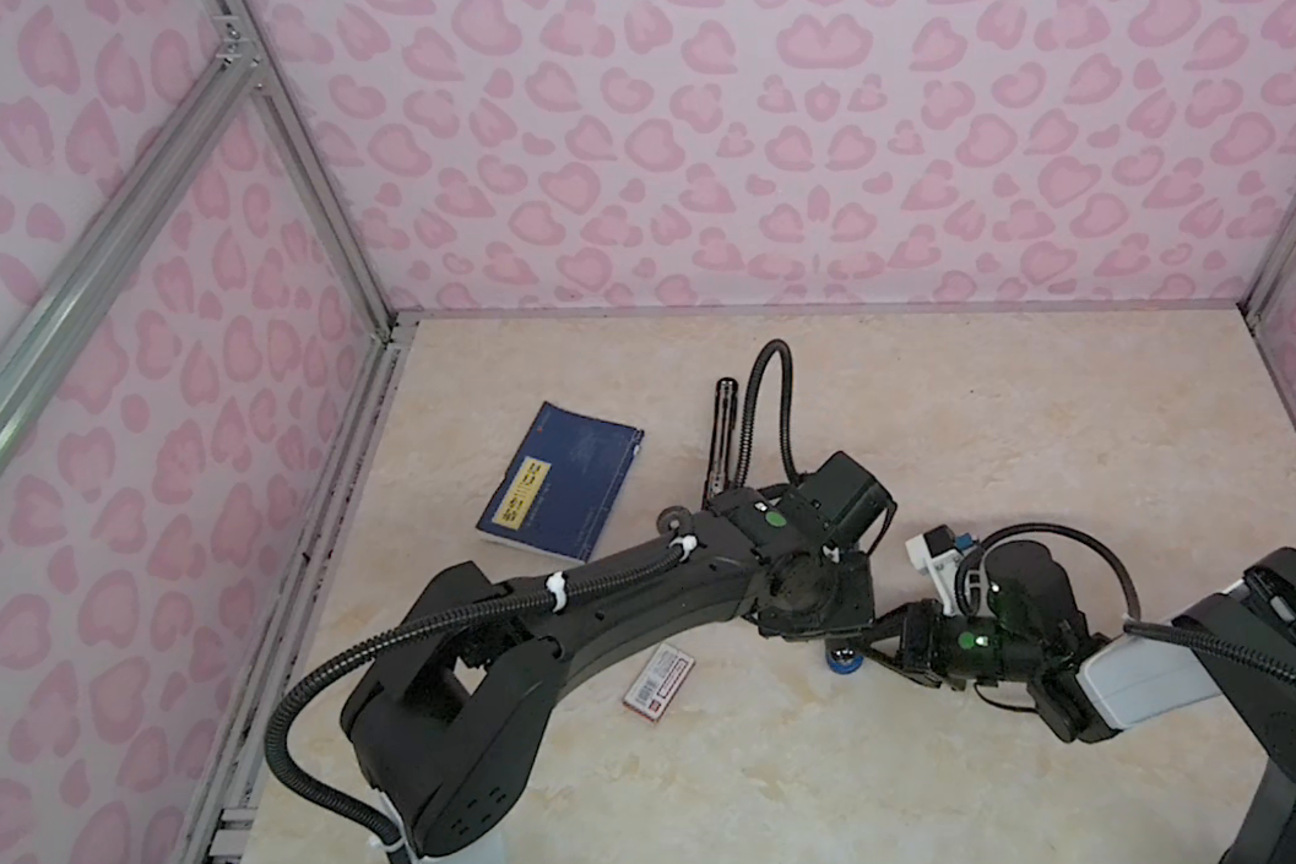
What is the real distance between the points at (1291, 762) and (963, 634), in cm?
33.4
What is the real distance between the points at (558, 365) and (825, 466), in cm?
58.6
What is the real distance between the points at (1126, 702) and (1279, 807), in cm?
12.4
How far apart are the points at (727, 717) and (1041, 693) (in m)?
0.305
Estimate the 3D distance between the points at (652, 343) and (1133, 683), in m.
0.729
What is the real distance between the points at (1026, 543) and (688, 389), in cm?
49.8
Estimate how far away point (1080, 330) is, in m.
1.219
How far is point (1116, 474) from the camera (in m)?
1.071
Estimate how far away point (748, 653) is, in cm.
92.5
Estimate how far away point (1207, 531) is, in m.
1.027
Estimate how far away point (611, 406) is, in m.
1.133
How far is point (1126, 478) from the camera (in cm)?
106.8
